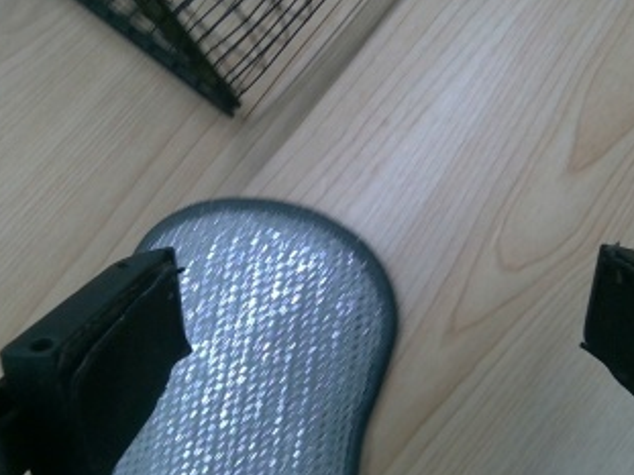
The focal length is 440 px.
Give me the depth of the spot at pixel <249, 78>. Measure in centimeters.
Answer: roughly 18.1 cm
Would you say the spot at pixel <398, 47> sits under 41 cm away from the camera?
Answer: yep
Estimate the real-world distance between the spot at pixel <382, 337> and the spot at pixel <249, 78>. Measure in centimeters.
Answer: roughly 11.5 cm
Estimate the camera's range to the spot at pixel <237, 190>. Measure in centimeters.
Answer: roughly 17.3 cm
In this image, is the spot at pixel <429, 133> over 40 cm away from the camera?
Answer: nope
